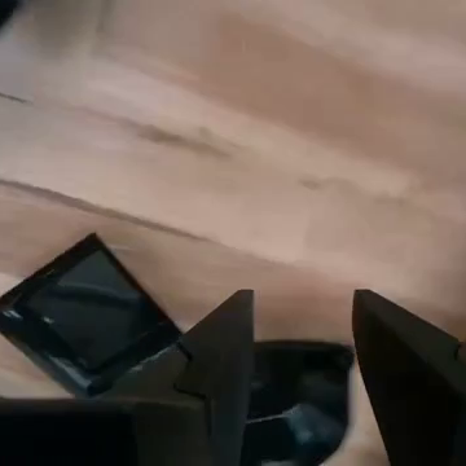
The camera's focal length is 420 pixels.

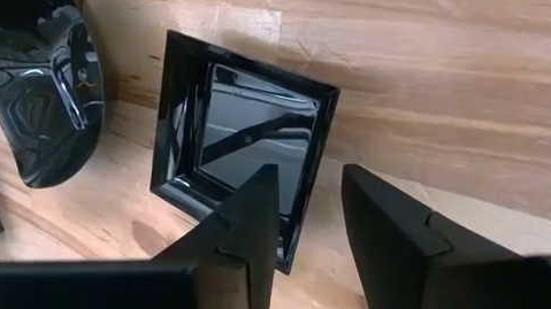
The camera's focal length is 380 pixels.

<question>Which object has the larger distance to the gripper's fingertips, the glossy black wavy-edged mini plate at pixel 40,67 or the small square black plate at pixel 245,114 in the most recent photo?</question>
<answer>glossy black wavy-edged mini plate</answer>
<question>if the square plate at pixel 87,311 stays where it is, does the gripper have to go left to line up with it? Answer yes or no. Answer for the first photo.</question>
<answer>yes</answer>
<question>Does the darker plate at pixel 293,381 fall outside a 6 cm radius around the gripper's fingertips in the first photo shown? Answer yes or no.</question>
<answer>yes</answer>
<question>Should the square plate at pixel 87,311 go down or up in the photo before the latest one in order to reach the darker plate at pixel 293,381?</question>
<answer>down</answer>
